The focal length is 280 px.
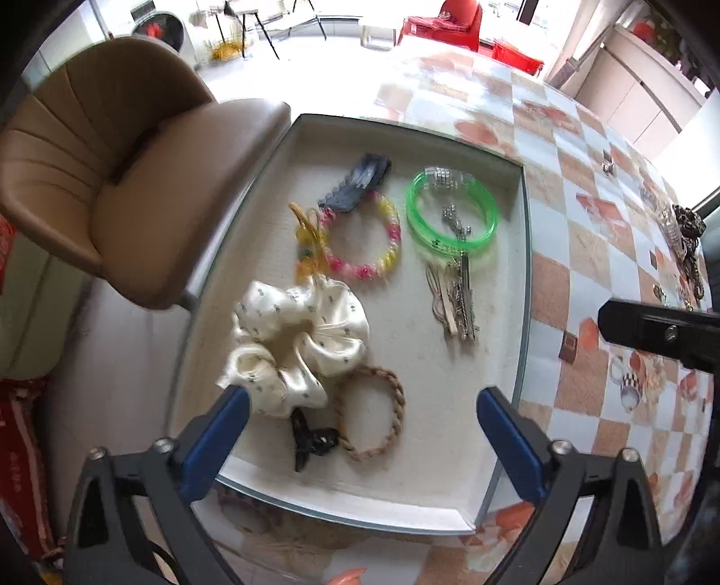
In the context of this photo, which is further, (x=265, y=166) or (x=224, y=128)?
(x=224, y=128)

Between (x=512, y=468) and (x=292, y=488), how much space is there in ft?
0.464

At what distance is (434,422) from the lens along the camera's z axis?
17.2cm

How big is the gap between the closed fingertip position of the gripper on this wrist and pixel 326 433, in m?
0.061

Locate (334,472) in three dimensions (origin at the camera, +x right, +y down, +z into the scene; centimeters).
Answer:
(-1.9, 11.0, 16.2)

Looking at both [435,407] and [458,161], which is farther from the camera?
[458,161]

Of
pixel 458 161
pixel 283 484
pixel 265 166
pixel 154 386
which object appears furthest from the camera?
pixel 154 386

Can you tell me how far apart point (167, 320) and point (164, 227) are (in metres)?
0.572

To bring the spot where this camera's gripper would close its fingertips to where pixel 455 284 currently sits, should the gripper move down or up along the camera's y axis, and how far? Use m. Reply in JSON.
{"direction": "up", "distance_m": 0.052}

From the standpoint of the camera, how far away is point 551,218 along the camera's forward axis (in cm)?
22.2

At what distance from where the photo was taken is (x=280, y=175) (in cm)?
21.1

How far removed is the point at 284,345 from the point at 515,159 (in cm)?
29.8

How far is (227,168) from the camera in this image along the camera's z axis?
1.259 feet

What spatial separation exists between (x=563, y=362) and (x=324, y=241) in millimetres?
217

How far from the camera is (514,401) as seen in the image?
0.147 meters

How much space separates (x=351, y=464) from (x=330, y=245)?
155 millimetres

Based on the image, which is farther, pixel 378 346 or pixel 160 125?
pixel 160 125

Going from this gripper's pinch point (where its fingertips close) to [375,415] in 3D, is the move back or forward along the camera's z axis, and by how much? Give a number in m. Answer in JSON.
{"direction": "forward", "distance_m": 0.042}

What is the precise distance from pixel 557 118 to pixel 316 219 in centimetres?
40.8

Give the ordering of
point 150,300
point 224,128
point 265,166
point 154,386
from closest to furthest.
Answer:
point 265,166 → point 150,300 → point 224,128 → point 154,386

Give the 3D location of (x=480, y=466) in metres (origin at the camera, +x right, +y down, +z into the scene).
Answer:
(0.084, 0.113, 0.163)

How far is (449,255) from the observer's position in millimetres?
202

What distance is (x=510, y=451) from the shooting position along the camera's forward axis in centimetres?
7.7

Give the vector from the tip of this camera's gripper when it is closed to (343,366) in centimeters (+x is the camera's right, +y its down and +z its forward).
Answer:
(-1.1, -0.1, 2.6)

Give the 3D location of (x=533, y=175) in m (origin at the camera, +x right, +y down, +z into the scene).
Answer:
(0.185, -0.144, 0.237)

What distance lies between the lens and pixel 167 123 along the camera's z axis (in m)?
0.422

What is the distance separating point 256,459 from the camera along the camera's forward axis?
0.163 meters
